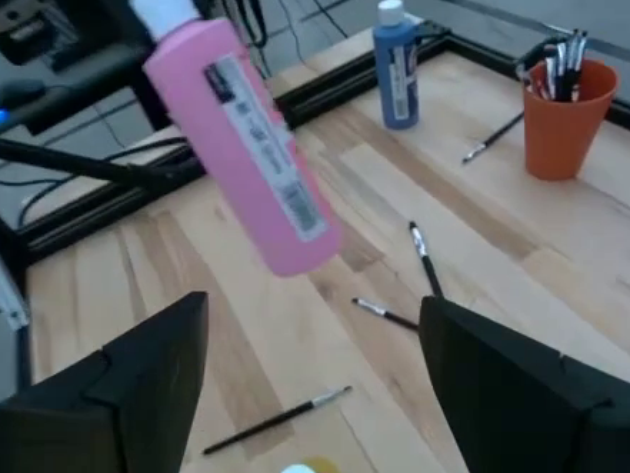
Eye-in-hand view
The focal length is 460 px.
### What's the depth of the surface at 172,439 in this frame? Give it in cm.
8.0

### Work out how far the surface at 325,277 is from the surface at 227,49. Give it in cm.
33.0

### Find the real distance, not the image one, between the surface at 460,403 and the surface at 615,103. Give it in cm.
61.3

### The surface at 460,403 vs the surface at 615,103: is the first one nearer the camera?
Yes

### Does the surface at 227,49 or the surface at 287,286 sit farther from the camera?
surface at 287,286

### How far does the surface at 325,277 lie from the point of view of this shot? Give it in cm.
50.4

